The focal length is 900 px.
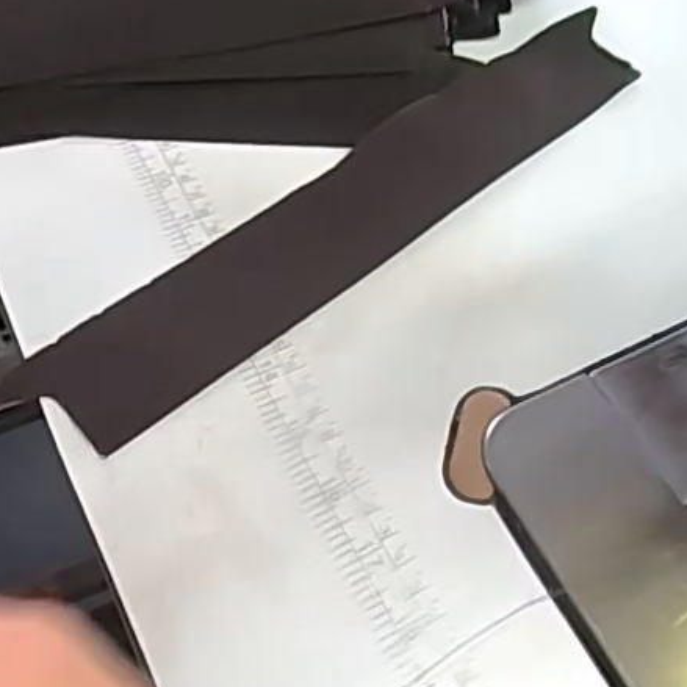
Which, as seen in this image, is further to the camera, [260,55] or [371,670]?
[260,55]

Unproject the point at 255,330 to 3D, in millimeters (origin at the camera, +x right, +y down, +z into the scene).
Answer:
(-32, -5, 330)

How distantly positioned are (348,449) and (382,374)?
0.032 meters

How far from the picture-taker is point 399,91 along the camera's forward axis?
0.388 m

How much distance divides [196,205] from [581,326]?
0.158m

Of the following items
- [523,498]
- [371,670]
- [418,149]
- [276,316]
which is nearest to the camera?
[371,670]

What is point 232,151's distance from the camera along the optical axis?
0.379m

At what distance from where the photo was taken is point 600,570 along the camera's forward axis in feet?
0.944

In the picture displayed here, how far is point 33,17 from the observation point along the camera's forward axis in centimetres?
38.4

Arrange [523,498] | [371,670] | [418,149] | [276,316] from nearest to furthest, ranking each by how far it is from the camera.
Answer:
[371,670]
[523,498]
[276,316]
[418,149]

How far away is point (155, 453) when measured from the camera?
30.5cm

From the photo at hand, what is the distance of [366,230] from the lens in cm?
35.5

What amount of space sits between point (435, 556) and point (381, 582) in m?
0.020

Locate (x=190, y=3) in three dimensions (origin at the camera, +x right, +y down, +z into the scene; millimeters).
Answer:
(-65, -145, 385)

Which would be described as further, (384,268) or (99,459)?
(384,268)

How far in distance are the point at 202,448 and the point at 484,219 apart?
0.145 meters

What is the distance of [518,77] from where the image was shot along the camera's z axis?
0.403m

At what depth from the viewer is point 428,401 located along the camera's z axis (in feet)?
1.045

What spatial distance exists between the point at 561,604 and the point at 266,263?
6.42 inches

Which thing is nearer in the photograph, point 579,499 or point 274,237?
point 579,499

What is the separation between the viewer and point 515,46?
0.417 metres

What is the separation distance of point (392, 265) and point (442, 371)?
0.164 ft

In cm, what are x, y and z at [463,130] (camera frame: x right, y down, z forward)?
(5.1, -8.9, 38.0)
